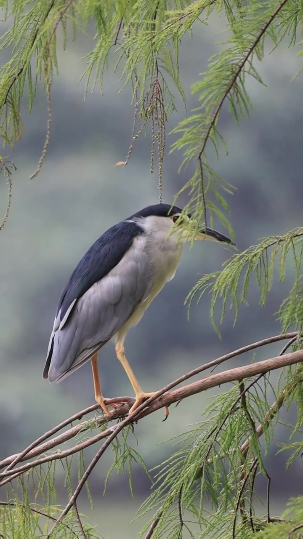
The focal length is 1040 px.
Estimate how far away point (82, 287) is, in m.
1.799
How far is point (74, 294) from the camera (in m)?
1.810
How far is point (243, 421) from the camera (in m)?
1.556
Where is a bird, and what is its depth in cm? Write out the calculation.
Position in the image: (119, 292)
Endpoints: (57, 380), (174, 206)
Span in the image = √((174 − 57)² + (380 − 206)²) = 210 px
Physical span ≈ 36.0 cm
Distance from the camera = focal length × physical span / span in the image = 1040 × 36.0 / 210 = 178.3 cm
